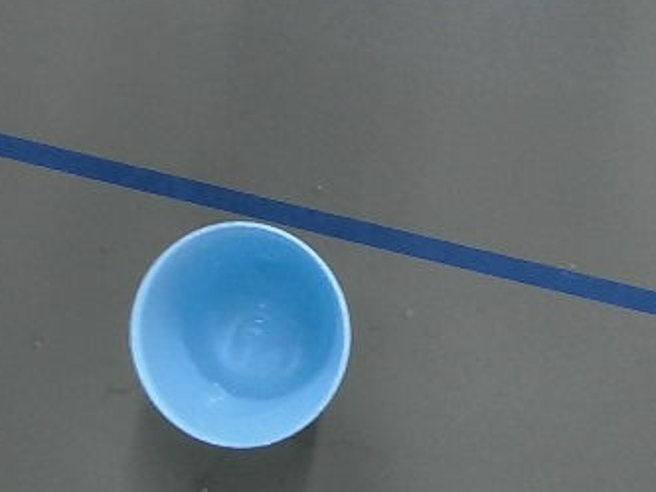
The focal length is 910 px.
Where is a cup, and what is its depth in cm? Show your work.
Position in the image: (240, 328)
Endpoints: (161, 255), (318, 413)
Span in the image = sqrt((318 - 161)^2 + (413 - 255)^2) = 223 px
True span: about 8.6 cm
Depth = focal length * true span / span in the image = 910 * 8.6 / 223 = 35.1 cm
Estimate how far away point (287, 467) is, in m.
0.40
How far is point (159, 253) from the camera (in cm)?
41.6
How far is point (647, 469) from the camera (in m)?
0.40
